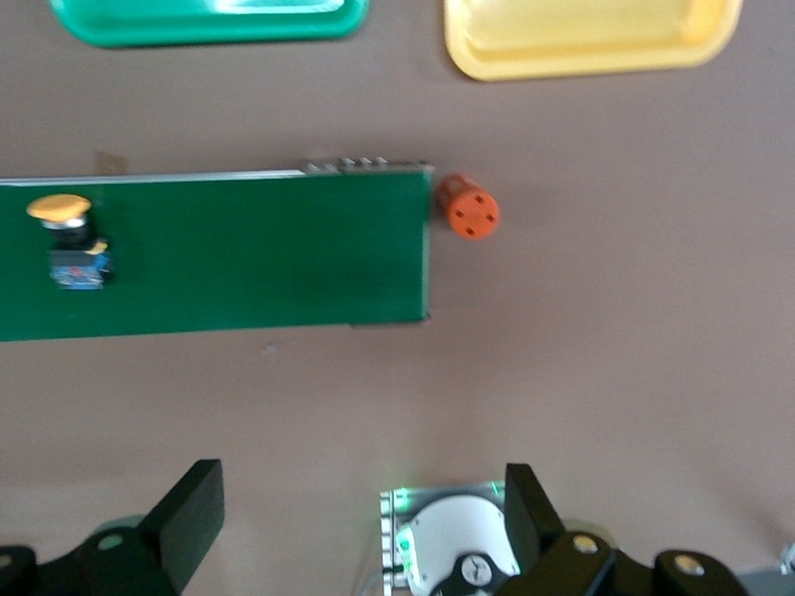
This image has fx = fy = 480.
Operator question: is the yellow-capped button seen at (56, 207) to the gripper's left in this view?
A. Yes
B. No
A.
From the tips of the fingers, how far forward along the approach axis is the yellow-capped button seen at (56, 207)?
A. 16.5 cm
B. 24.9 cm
B.
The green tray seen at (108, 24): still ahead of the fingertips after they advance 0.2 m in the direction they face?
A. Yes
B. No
A.
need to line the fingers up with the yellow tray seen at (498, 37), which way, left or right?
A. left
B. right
B.
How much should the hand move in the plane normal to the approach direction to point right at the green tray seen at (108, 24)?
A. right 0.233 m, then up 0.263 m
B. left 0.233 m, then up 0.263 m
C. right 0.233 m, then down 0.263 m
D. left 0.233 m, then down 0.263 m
B.
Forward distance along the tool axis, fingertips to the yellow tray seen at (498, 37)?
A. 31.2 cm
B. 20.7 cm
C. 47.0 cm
A.
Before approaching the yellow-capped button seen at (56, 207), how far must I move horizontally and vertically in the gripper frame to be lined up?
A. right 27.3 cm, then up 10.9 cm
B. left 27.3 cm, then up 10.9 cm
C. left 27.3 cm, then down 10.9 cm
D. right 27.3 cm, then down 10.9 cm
B.
